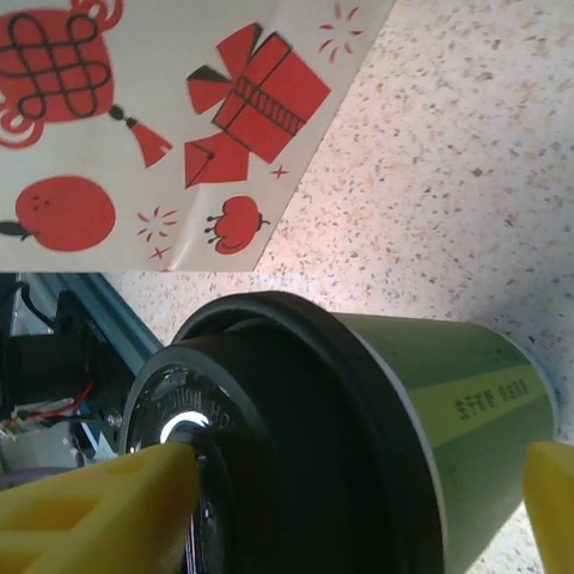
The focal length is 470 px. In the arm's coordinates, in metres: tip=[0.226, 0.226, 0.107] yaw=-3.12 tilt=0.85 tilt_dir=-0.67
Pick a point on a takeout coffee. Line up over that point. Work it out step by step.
Takeout coffee: pixel (470, 396)
Where the gripper would land: (359, 465)
Offset right in the picture ≈ 0.011 m
Offset up in the picture ≈ 0.011 m
Picture right, in the arm's axes = (cos(yaw), sin(yaw)) = (cos(-3.12), sin(-3.12)) = (-1.000, -0.022)
Picture up, in the arm's axes = (-sin(yaw), cos(yaw)) = (0.022, -1.000)
Move = offset right × picture right + offset up × picture up = 0.011 × (-1.000, -0.022) + 0.011 × (0.022, -1.000) = (-0.011, -0.011) m
New position = tip + move = (0.226, 0.226) + (-0.011, -0.011) = (0.215, 0.215) m
Distance to move = √((-0.011)² + (-0.011)²) = 0.016 m
Lined up before the move (within 0.02 m)? 0.016 < 0.02, so yes
